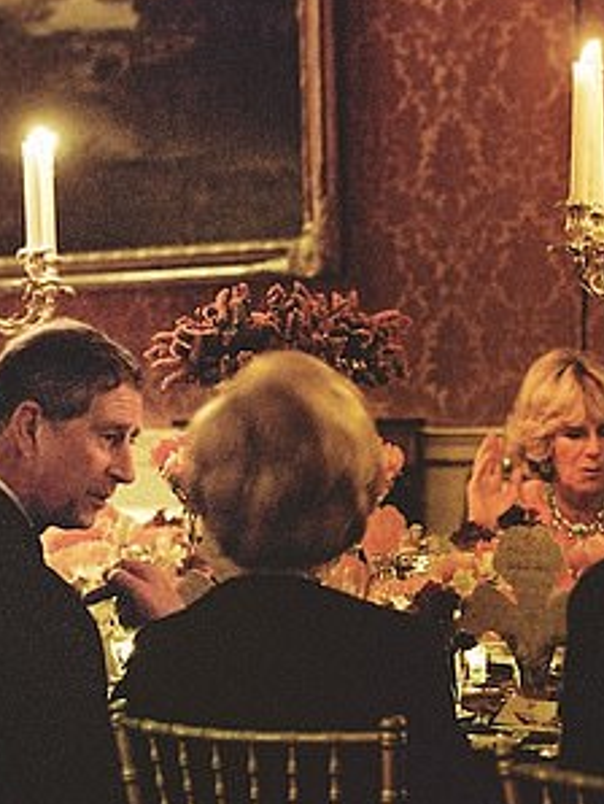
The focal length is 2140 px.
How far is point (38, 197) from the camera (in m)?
3.822
